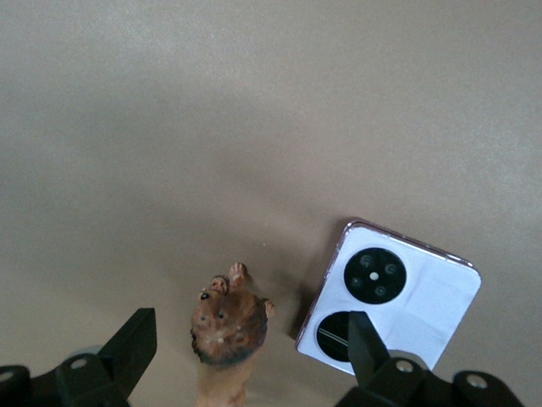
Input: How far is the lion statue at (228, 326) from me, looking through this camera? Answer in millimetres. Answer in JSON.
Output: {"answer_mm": 131}
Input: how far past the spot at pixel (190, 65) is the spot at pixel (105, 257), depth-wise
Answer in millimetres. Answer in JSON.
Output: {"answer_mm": 33}
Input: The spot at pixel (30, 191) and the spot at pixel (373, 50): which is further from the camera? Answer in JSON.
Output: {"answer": "spot at pixel (30, 191)"}
